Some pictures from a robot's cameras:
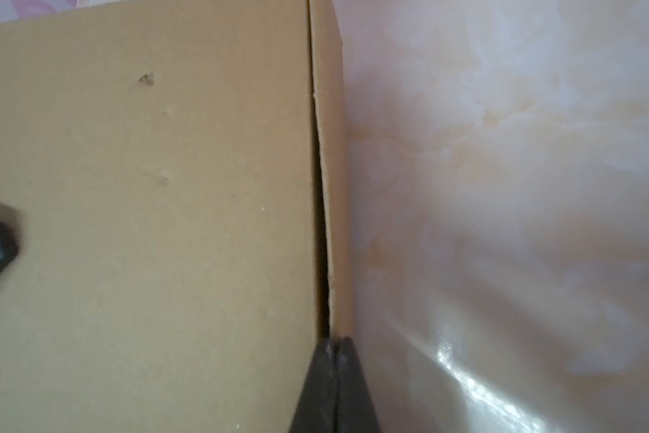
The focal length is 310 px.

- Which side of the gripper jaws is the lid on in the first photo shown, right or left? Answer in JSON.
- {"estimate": "left"}
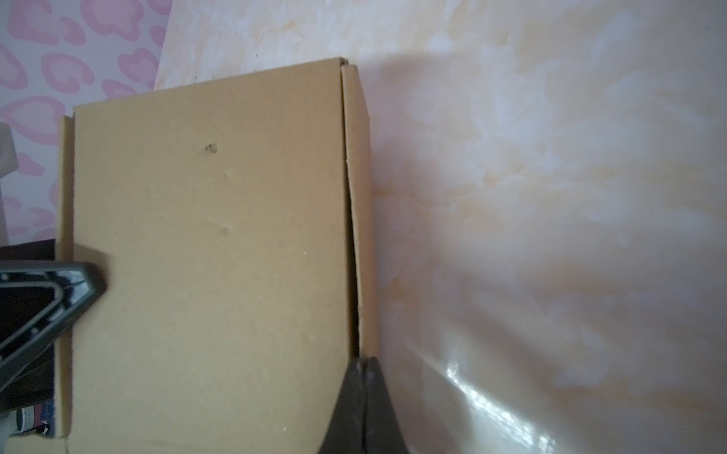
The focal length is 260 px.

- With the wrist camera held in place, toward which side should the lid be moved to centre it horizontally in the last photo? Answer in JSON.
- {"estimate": "right"}
